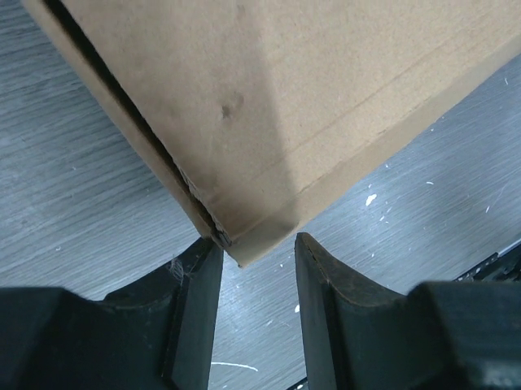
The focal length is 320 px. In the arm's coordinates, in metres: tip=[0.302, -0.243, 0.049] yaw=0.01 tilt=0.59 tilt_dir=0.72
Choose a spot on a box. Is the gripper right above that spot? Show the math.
Box: pixel (259, 107)
Where the gripper would land: (256, 232)
Gap right in the picture ≈ -0.001 m
Gap up in the picture ≈ 0.060 m
Picture right, in the arm's axes = (cos(yaw), sin(yaw)) = (cos(0.01), sin(0.01)) = (1.000, 0.010)
Picture up, in the arm's axes = (-sin(yaw), cos(yaw)) = (-0.010, 1.000)
Move = gap right · picture right + gap up · picture up = -0.001 · (1.000, 0.010) + 0.060 · (-0.010, 1.000) = (-0.002, 0.060) m
Goal = tip + move = (0.302, -0.243) + (-0.002, 0.060) = (0.300, -0.183) m
Length of the move = √((-0.002)² + 0.060²) = 0.060 m
Lined up (within 0.02 m)? 0.060 ≥ 0.02, so no
